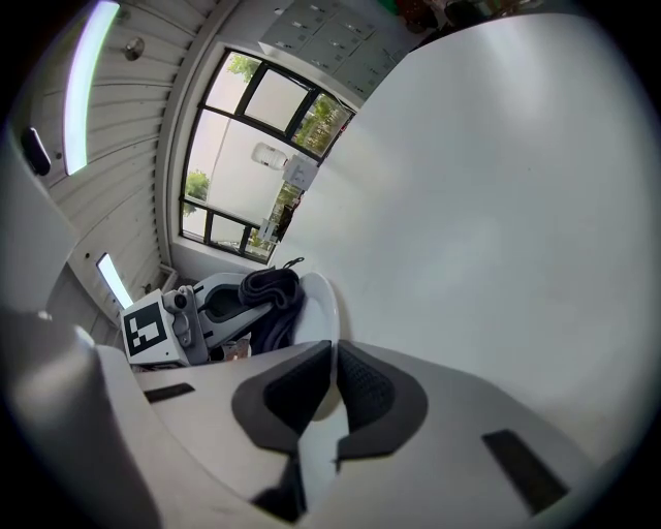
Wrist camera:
Query: Estimate how far from the lens point (363, 197) is. Report lengths in meters. Number only.
Result: 0.18
Query: farther from camera: point (391, 178) or point (197, 228)?
Result: point (197, 228)
Query: For this image, determine the depth of point (294, 144). Report lengths in meters. Number only.
Result: 2.07
Query: How far into the scene is point (308, 141), counting from the camera? Report lengths in meters. Number only.
Result: 2.11
